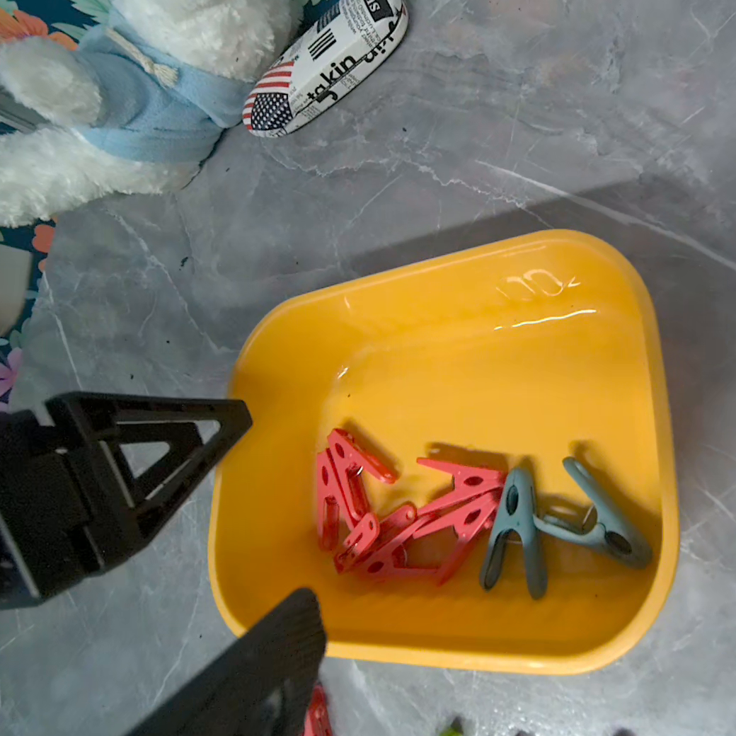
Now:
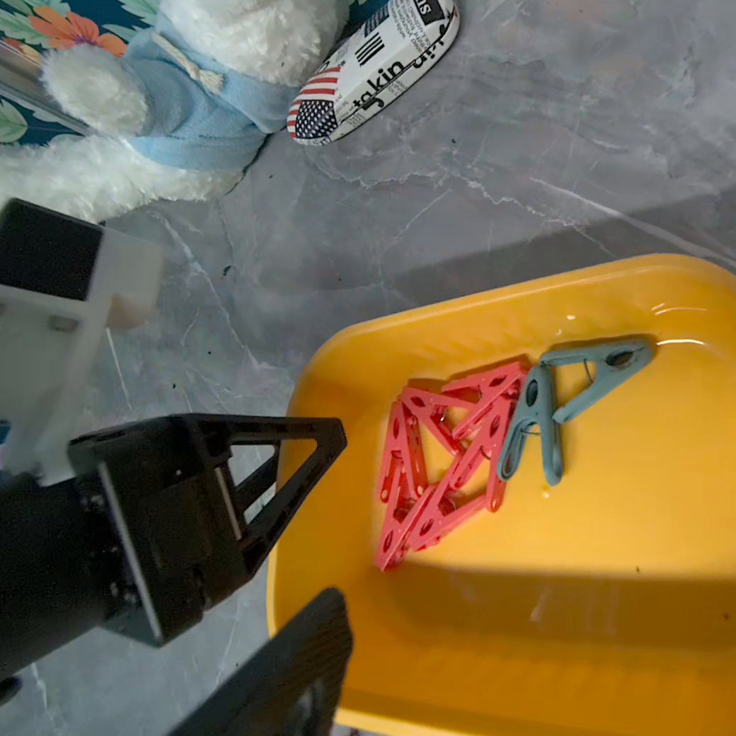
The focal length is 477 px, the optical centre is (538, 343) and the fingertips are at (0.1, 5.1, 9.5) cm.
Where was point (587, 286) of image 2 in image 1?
[496, 259]
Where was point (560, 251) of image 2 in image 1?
[503, 226]
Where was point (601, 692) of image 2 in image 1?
[509, 613]
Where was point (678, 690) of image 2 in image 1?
[574, 608]
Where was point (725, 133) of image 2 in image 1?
[646, 115]
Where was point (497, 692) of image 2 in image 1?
[427, 616]
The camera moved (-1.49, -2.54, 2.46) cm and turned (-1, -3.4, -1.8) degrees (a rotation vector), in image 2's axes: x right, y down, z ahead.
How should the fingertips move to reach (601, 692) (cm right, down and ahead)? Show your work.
Match in image 1: (509, 613)
Lens distortion: small
With the camera's turn undone = (509, 613) rotated by (1, 3.4, 1.8) degrees = (529, 601)
Disparity in y = 601 - 692 = -91 px
Pixels from centre = 601 - 343 = 258 px
Depth = (focal length × move down - pixels from centre × move ahead) / disparity = (477 × (-2.54) - 258 × 2.46) / (-91) = (-1211.58 - 634.68) / (-91) = -1846.26 / (-91) = 20.3 cm
Right of the camera ≈ 2.6 cm
Down from the camera ≈ 13.9 cm
Offset = (right, down, depth) - fingertips = (2.6, 13.9, 20.3) - (0.1, 5.1, 9.5) = (2.5, 8.8, 10.8) cm
Is that point where the fingertips would close? no
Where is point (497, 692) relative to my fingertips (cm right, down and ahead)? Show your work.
Match in image 1: (427, 616)
Lens distortion: small
With the camera's turn undone = (427, 616) rotated by (1, 3.4, 1.8) degrees = (449, 599)
Disparity in y = 599 - 692 = -93 px
Pixels from centre = 599 - 343 = 256 px
Depth = (focal length × move down - pixels from centre × move ahead) / disparity = (477 × (-2.54) - 256 × 2.46) / (-93) = (-1211.58 - 629.76) / (-93) = -1841.34 / (-93) = 19.8 cm
Right of the camera ≈ -1.7 cm
Down from the camera ≈ 13.6 cm
Offset = (right, down, depth) - fingertips = (-1.7, 13.6, 19.8) - (0.1, 5.1, 9.5) = (-1.8, 8.5, 10.3) cm
Is that point where the fingertips would close? no
